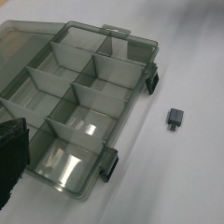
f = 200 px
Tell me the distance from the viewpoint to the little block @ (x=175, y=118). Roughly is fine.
Roughly 0.23 m from the viewpoint.
